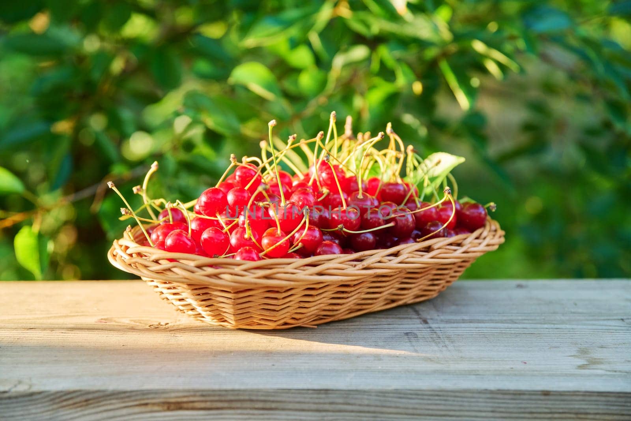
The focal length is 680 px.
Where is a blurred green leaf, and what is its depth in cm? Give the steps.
Location: (435, 170)
Edges: (414, 184), (462, 156)
Apparent size = √((462 − 414)² + (184 − 156)²) = 56 px
Real size ≈ 4.2 cm
Distance = focal length × real size ÷ apparent size = 680 × 4.2 ÷ 56 = 51.0 cm
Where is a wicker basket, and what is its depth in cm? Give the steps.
Location: (303, 278)
Edges: (111, 262), (502, 240)
Apparent size = √((502 − 111)² + (262 − 240)²) = 392 px
Real size ≈ 24.8 cm
Distance = focal length × real size ÷ apparent size = 680 × 24.8 ÷ 392 = 43.0 cm
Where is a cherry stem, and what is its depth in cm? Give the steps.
Location: (275, 164)
Edges: (269, 122), (283, 206)
Apparent size = √((283 − 269)² + (206 − 122)²) = 85 px
Real size ≈ 5.4 cm
Distance = focal length × real size ÷ apparent size = 680 × 5.4 ÷ 85 = 43.2 cm
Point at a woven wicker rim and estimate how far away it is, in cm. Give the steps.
Location: (296, 268)
Edges: (113, 265), (501, 240)
Apparent size = √((501 − 113)² + (265 − 240)²) = 389 px
Real size ≈ 23.6 cm
Distance = focal length × real size ÷ apparent size = 680 × 23.6 ÷ 389 = 41.3 cm
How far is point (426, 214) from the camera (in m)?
0.484
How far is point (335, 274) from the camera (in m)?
0.408
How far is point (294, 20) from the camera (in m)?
0.570
